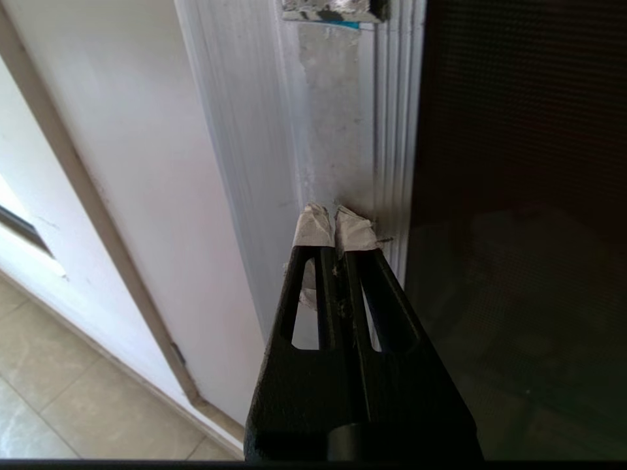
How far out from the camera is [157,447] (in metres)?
1.405

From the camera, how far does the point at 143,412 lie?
1.499 metres

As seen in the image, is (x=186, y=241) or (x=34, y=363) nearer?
(x=186, y=241)

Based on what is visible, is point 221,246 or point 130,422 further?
point 130,422

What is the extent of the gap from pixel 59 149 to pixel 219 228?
352mm

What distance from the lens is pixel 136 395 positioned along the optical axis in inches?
61.03

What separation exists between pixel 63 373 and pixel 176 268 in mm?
1281

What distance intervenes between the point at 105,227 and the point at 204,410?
0.744 metres

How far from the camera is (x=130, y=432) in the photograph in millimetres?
1455

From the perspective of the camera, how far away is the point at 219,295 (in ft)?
2.406

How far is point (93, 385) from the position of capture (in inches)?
63.16

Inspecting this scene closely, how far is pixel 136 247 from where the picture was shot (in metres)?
0.825

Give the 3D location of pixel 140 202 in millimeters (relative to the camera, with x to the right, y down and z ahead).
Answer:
(-285, -52, 680)

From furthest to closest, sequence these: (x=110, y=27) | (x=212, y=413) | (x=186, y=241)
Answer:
(x=212, y=413)
(x=186, y=241)
(x=110, y=27)

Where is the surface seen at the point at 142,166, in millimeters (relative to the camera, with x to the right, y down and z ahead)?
(-252, -99, 608)

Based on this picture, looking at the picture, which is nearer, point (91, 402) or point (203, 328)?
point (203, 328)

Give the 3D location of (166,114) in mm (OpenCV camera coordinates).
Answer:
(-176, -143, 495)

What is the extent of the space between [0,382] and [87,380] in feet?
1.320

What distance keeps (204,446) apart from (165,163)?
117.2cm

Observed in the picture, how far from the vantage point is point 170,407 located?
4.839 ft

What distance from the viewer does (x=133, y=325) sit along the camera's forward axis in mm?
1093

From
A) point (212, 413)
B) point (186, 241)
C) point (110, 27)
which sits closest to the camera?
point (110, 27)

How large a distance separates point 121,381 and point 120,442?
0.235m
